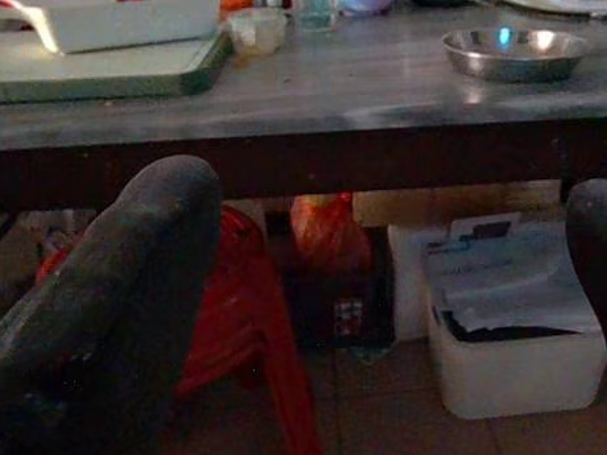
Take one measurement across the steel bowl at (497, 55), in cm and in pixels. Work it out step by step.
Physical span: about 12.8 cm
Opposite edges: (449, 55), (582, 55)
Span in the image = 582 - 449 = 133 px
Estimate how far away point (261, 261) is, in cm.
72.8
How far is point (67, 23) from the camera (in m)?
0.57
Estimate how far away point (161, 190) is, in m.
0.08
